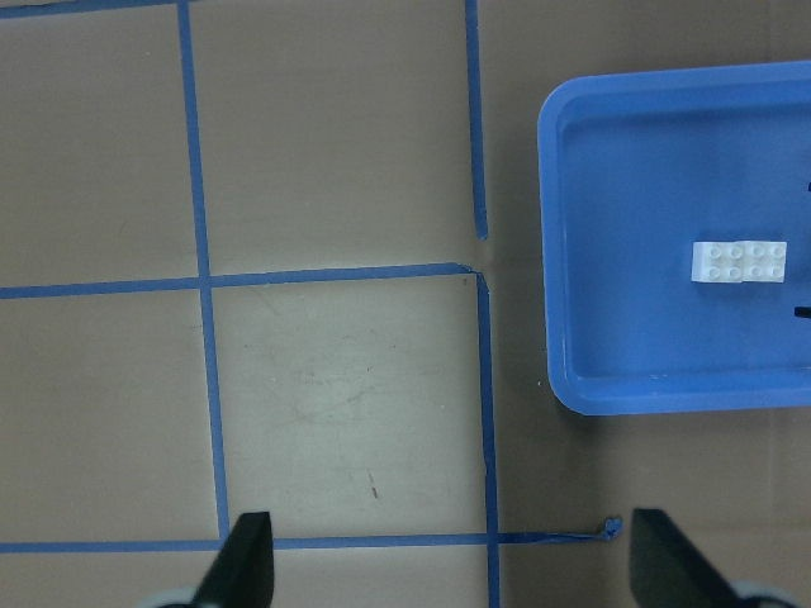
Q: Robot self-check: advance 0.23 meters in gripper direction; still short of the blue tray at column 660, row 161? (Y/N)
A: Y
Q: To aim at the blue tray, where should the TCP go, across and up or down (m)?
A: 0.195 meters right, then 0.142 meters up
